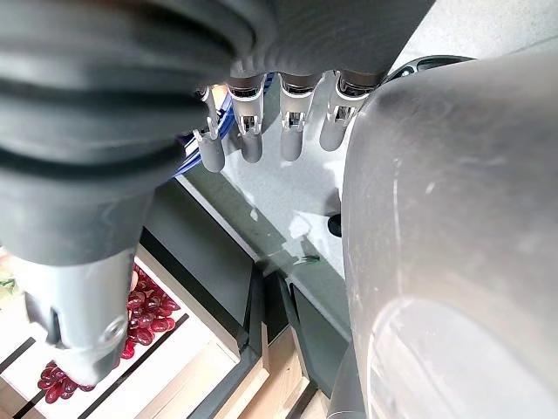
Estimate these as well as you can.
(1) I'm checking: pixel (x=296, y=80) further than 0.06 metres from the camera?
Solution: Yes.
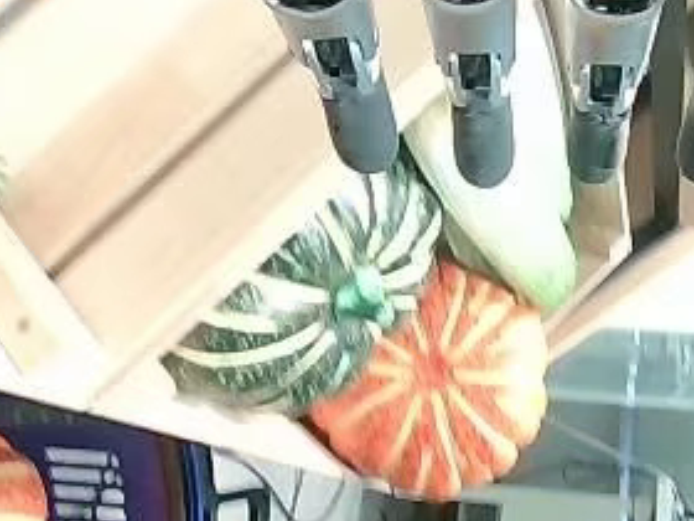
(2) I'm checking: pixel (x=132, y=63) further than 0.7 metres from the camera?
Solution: No.
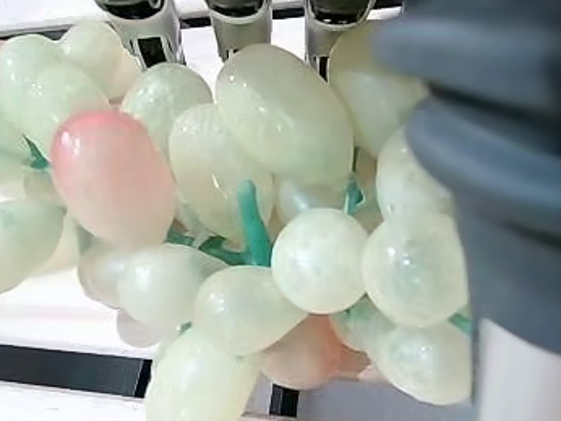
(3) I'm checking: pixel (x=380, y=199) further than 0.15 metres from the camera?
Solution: No.
